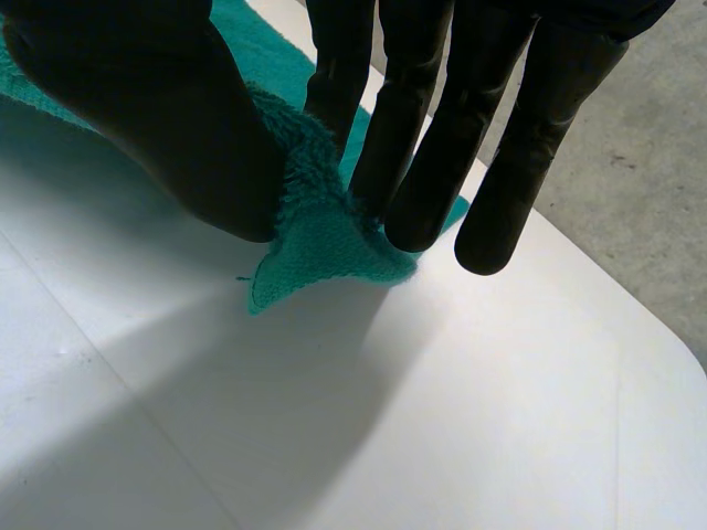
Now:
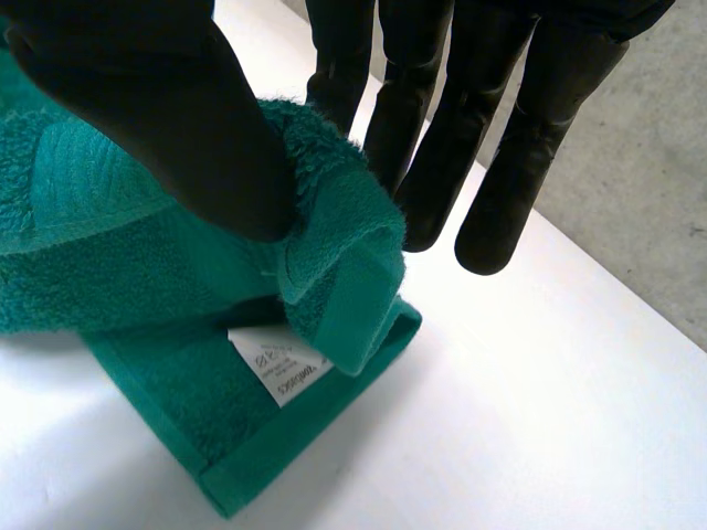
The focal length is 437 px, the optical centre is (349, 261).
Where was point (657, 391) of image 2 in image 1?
[562, 315]
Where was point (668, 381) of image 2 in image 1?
[577, 307]
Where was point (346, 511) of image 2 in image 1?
[55, 407]
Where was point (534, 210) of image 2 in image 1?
hidden
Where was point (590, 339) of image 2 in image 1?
hidden
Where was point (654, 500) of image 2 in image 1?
[533, 416]
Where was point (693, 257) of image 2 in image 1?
[613, 188]
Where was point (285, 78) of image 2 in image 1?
out of view
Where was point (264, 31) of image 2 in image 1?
out of view
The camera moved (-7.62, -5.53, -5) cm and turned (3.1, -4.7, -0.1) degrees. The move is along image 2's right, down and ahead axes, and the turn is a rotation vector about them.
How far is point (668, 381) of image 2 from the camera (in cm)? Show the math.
Match in image 1: (577, 307)
Lens distortion: small
Without the rotation = (577, 307) rotated by (-3.1, 4.7, 0.1) degrees = (627, 334)
Shift in y = 334 − 381 = -47 px
Pixels from centre = 334 − 261 = 73 px
Depth = (focal length × move down − pixels from centre × move ahead) / shift = (437 × (-5.53) − 73 × (-5)) / (-47) = (-2416.61 − (-365)) / (-47) = -2051.61 / (-47) = 43.7 cm
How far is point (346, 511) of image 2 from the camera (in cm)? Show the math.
Match in image 1: (55, 407)
Lens distortion: small
Without the rotation = (55, 407) rotated by (-3.1, 4.7, 0.1) degrees = (99, 425)
Shift in x = 99 − 346 = -247 px
Pixels from centre = 99 − 349 = -250 px
Depth = (focal length × move right − pixels from centre × move ahead) / shift = (437 × (-7.62) − (-250) × (-5)) / (-247) = (-3329.94 − 1250) / (-247) = -4579.94 / (-247) = 18.5 cm
